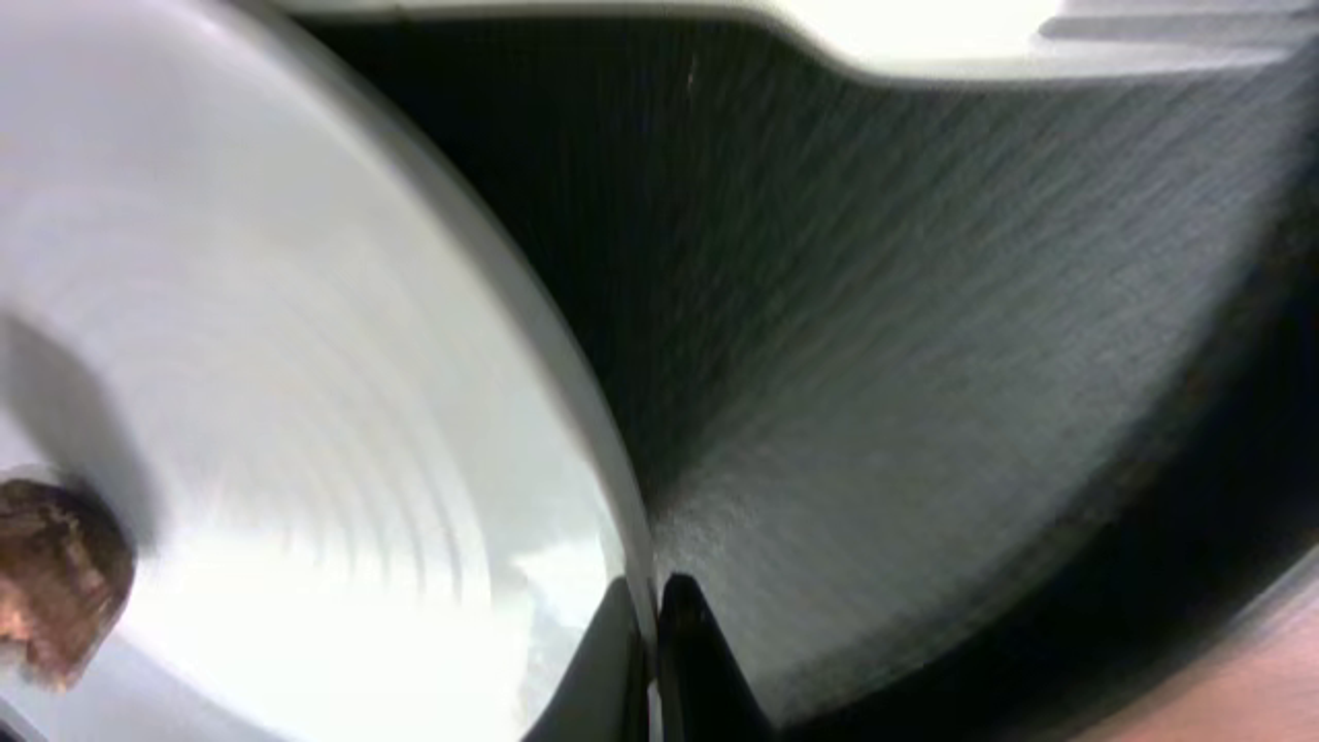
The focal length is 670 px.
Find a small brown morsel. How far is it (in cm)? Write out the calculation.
Position in the image: (66, 555)
Opposite edges: (66, 491), (66, 687)
Size in the image = 687 - 491 = 196 px
Physical size ≈ 3.6 cm
Distance = focal length * physical size / size in the image = 670 * 3.6 / 196 = 12.3 cm
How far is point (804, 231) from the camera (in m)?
0.102
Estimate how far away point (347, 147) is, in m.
0.096
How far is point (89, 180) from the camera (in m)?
0.100
